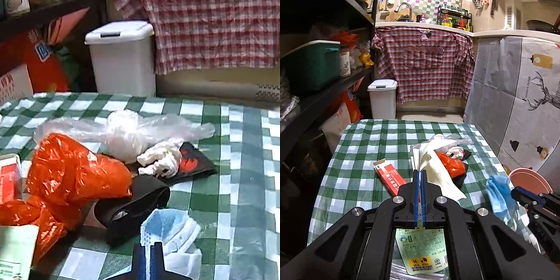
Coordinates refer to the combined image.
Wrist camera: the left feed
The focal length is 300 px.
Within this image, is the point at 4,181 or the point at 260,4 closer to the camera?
the point at 4,181

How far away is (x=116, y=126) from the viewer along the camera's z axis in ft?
1.013

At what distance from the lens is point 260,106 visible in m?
1.143

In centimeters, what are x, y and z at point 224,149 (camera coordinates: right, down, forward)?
(10.1, 1.1, 34.8)

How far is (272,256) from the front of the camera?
0.212m

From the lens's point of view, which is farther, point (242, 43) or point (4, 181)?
point (242, 43)

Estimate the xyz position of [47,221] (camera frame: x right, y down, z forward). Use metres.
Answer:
(-0.072, 0.062, 0.215)

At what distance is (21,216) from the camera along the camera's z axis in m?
0.217

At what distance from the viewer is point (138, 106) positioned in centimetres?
47.0

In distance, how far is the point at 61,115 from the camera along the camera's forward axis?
0.467 metres

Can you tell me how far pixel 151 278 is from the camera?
0.318ft

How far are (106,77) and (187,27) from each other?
34.8 cm

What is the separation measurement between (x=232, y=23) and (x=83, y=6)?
51.5cm

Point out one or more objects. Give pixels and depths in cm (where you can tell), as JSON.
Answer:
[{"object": "clear plastic bag", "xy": [137, 132]}, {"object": "orange plastic bag", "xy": [70, 182], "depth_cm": 22.9}, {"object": "blue face mask", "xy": [171, 229]}]

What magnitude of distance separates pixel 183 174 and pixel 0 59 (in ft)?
1.915

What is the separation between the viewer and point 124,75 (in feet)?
3.128

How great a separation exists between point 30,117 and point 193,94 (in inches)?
34.09

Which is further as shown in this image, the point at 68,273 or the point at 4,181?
the point at 4,181
